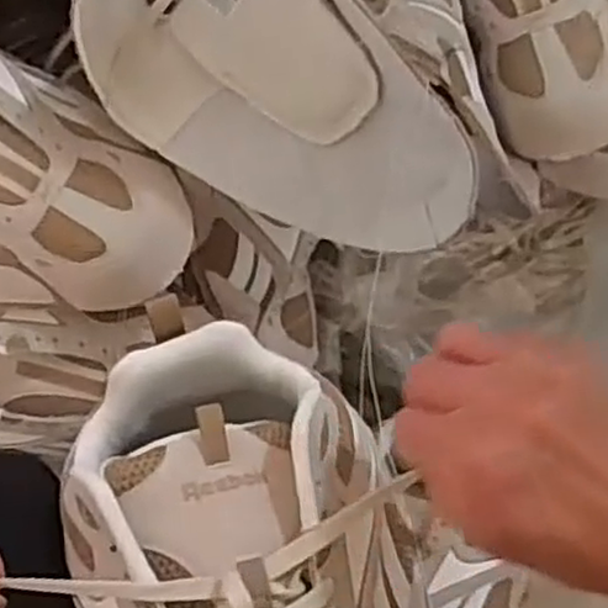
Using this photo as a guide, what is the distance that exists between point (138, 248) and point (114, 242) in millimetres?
15

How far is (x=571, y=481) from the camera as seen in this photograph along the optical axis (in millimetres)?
286

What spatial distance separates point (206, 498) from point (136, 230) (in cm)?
21.1

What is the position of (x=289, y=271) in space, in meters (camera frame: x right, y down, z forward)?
(-0.013, -0.024, 0.616)

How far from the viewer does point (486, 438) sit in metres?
0.290

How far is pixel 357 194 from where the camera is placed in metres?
0.518

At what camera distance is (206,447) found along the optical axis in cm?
36.1

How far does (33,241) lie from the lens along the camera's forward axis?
515 millimetres

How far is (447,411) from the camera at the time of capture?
307 mm

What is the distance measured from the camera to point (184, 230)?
1.717 ft

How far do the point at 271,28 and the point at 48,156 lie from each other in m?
0.155

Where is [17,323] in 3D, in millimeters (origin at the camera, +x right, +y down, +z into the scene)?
(-189, 12, 550)

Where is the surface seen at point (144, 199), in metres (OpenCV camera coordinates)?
(-0.099, -0.065, 0.517)

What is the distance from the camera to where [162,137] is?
539 millimetres

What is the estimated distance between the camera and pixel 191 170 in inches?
21.36

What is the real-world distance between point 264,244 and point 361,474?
9.09 inches
